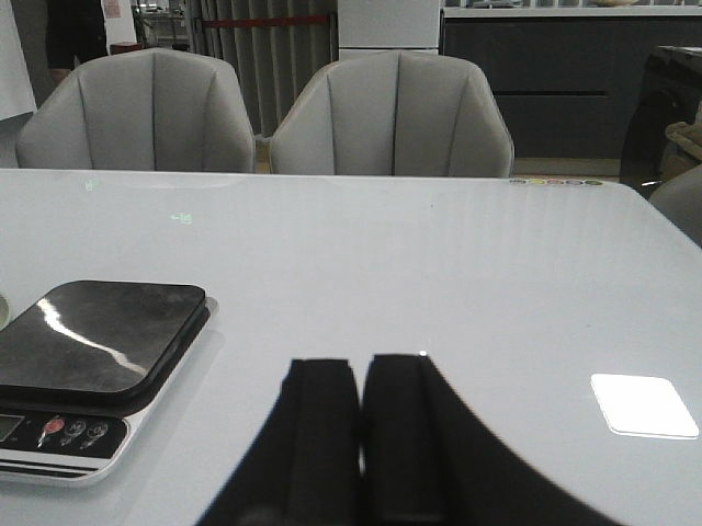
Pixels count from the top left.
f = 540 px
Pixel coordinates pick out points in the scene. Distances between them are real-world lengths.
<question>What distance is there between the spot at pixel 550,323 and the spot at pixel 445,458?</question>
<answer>17.1 in</answer>
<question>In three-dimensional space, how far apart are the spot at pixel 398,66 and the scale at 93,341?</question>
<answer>36.3 in</answer>
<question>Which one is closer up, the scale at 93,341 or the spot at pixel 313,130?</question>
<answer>the scale at 93,341</answer>
